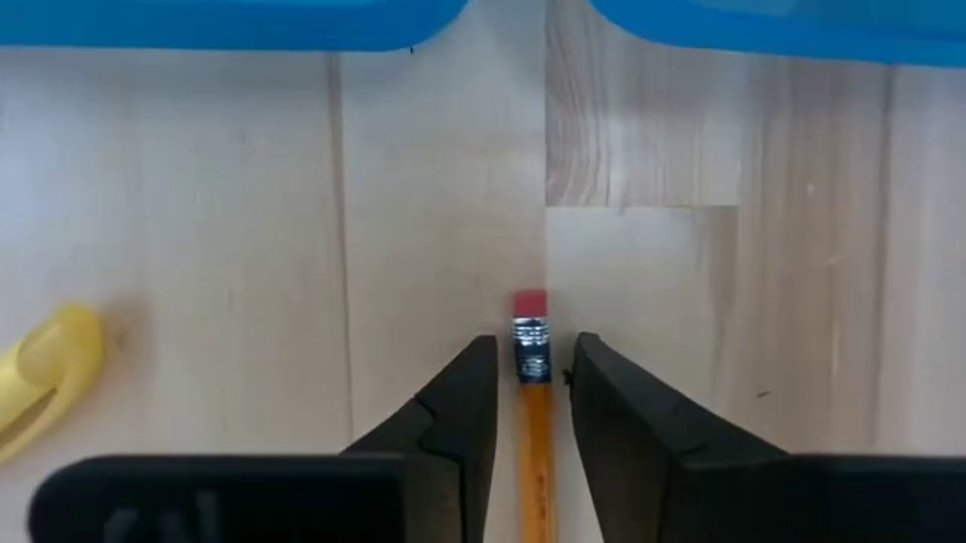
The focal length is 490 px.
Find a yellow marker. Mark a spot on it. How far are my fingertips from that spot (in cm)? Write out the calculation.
Where the fingertips would meet: at (535, 357), depth ≈ 10.9 cm
Yellow marker: at (52, 362), depth ≈ 10.0 cm
Forward = object depth - fingertip depth = 10.0 - 10.9 = -0.9 cm
Right of the fingertips ≈ -10.1 cm
Down from the fingertips ≈ 0.0 cm
Straight-line distance = √(forward² + right² + down²) = √((-0.9)² + (-10.1)² + 0.0²) = 10.1 cm
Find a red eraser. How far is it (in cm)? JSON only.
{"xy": [529, 299], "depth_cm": 10.6}
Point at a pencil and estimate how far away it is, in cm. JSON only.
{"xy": [532, 332], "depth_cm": 10.4}
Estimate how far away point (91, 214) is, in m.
0.10
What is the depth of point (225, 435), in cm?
10.5
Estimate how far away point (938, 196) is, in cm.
11.1
